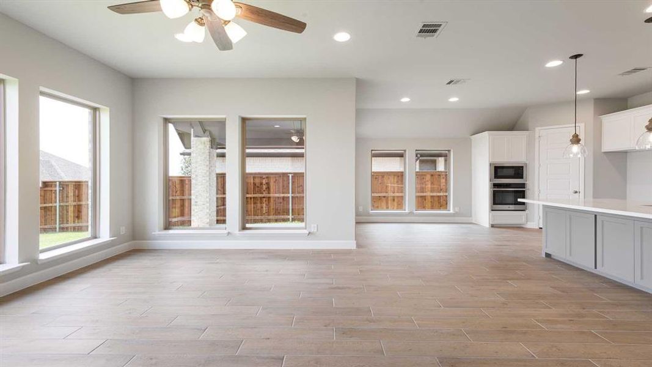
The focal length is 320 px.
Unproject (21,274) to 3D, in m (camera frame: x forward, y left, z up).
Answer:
(3.29, 3.12, -0.94)

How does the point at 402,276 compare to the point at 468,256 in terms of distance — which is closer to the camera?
the point at 402,276

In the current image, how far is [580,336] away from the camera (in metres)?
2.29

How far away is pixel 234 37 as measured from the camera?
2561 mm

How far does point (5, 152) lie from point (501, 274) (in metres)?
5.54

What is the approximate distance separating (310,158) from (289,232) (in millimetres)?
1236

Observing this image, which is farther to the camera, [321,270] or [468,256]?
[468,256]

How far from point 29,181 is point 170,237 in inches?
81.1

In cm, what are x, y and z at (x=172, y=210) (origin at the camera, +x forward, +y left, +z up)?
(538, 257, -46)

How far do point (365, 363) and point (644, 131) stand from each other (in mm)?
6643

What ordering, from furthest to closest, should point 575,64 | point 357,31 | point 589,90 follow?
point 589,90 → point 575,64 → point 357,31

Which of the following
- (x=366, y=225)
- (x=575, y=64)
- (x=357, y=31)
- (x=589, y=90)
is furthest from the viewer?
(x=366, y=225)

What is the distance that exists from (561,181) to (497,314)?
220 inches

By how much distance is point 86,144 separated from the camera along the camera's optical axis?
176 inches

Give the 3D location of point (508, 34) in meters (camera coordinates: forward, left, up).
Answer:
(3.56, -2.02, 1.65)

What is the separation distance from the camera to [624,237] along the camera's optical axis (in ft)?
10.9

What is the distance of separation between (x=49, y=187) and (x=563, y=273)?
6.19m

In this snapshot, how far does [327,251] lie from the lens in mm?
4938

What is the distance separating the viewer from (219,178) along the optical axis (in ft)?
17.4

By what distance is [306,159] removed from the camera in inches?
201

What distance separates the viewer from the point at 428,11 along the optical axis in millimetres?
3072

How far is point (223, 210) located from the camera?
5.29m

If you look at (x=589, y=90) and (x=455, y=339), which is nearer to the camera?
(x=455, y=339)
